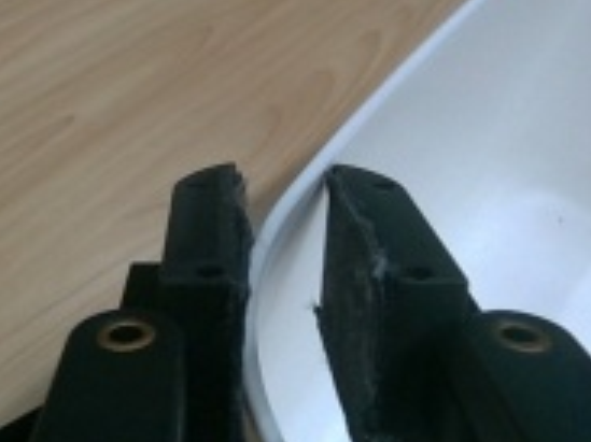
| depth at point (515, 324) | 0.076 meters |
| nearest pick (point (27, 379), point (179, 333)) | point (179, 333) |
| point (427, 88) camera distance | 0.167 meters |
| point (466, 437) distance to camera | 0.073 meters |
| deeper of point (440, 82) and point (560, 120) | point (560, 120) |
